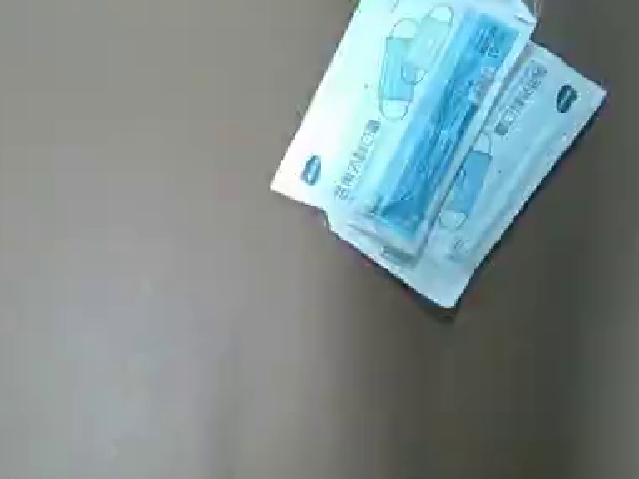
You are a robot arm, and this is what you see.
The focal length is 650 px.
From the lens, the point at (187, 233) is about 601 millimetres away.
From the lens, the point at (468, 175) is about 611 millimetres away.
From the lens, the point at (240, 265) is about 607 millimetres away.
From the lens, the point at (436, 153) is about 601 millimetres away.
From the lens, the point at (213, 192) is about 602 millimetres away.
